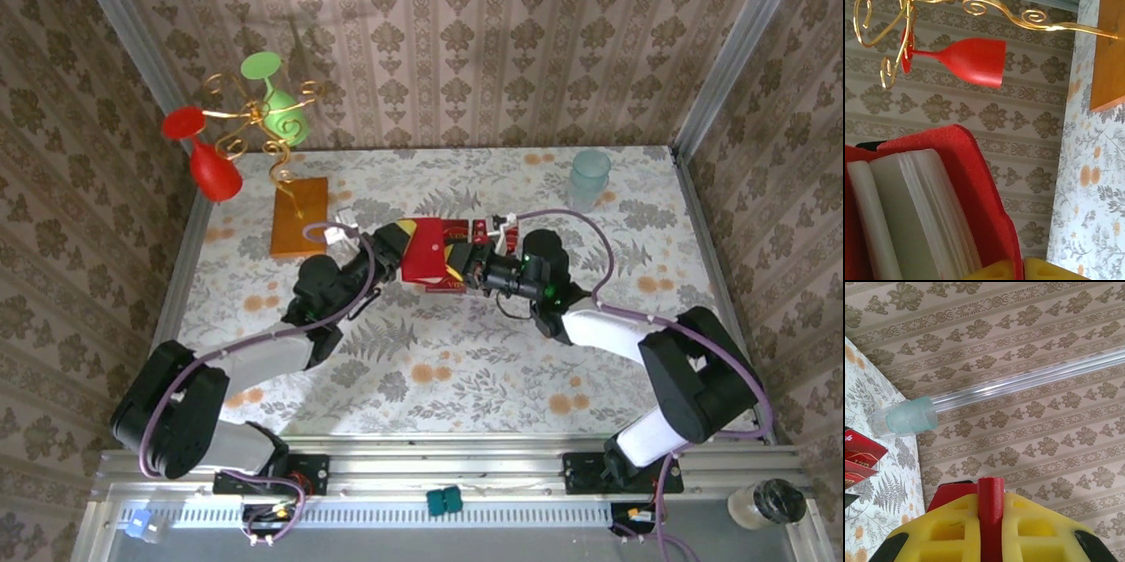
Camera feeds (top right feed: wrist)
### Straight-line distance, gripper fingertips to the card holder seen at (913, 230) in m? Just the number.
0.037

